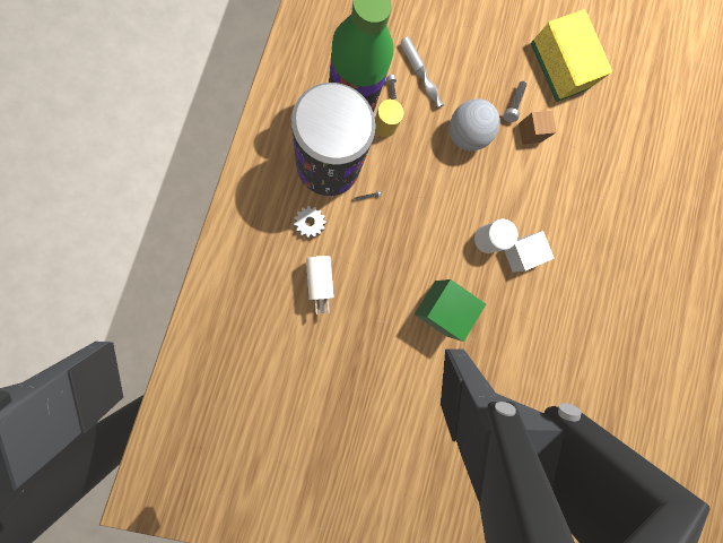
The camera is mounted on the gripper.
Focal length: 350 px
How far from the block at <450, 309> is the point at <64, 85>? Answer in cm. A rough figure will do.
158 cm
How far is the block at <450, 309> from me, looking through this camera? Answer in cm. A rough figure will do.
37 cm
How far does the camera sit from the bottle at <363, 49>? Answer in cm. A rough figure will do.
29 cm
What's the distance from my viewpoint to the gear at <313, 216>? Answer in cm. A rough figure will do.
40 cm
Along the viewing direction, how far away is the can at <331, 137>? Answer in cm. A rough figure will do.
30 cm
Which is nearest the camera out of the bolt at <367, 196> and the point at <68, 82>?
The bolt at <367, 196>
